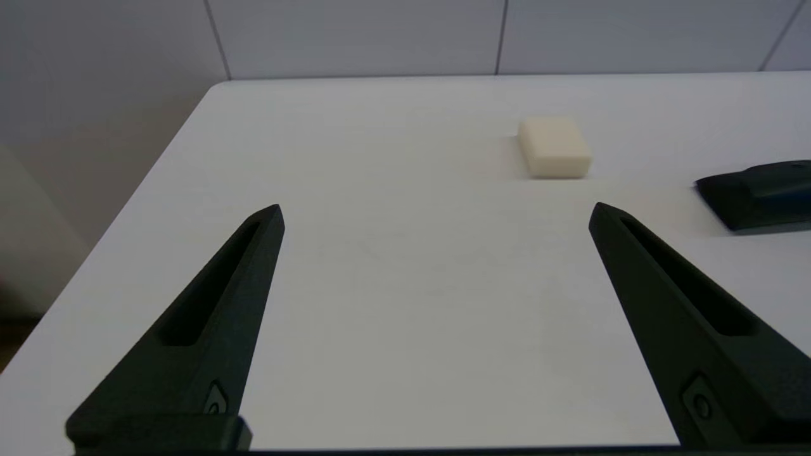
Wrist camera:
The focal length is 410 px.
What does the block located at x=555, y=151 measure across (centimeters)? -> 6.9 centimeters.
